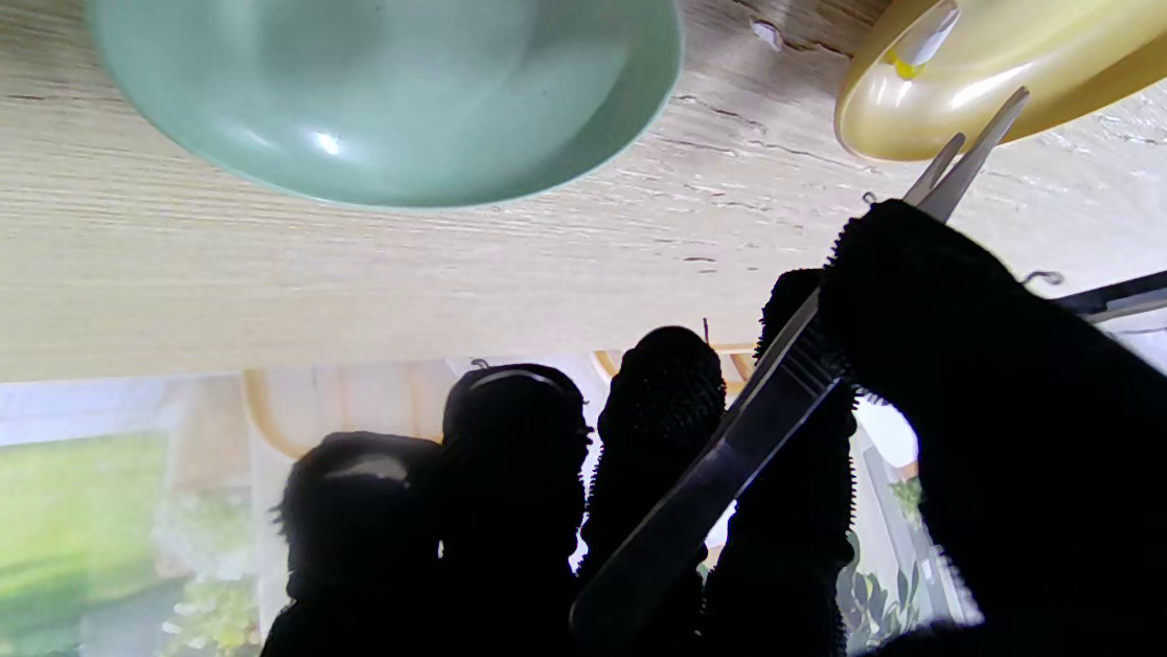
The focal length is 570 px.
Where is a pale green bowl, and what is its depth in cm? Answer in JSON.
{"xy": [383, 86], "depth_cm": 12.4}
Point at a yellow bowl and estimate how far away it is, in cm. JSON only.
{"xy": [1010, 65], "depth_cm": 15.6}
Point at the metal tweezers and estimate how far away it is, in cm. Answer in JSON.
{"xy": [778, 389], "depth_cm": 9.0}
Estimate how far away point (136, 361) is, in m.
0.33
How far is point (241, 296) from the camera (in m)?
0.25
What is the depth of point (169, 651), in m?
0.35
